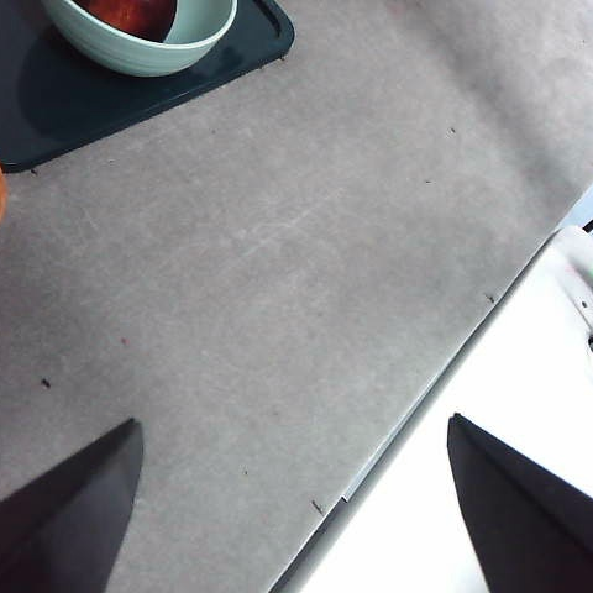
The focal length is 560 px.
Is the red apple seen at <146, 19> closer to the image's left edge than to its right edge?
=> yes
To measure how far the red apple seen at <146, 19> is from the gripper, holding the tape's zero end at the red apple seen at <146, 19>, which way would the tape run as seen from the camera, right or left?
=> right
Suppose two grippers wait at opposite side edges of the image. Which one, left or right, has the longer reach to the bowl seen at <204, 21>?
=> right
